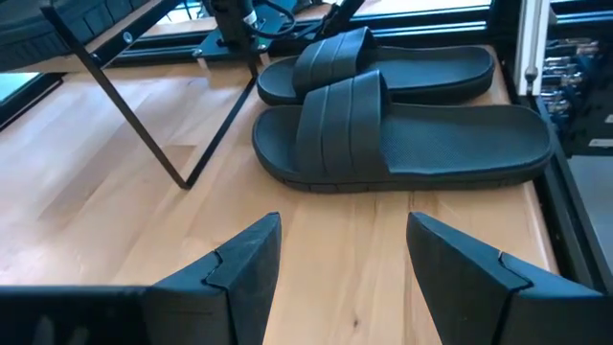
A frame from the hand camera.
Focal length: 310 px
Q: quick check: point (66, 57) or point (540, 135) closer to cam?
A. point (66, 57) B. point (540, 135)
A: A
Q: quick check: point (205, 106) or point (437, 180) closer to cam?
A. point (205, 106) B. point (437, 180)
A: B
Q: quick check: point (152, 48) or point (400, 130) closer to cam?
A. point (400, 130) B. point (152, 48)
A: A
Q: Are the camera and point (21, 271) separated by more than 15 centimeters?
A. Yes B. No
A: A
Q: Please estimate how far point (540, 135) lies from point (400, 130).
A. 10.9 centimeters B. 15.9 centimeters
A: A
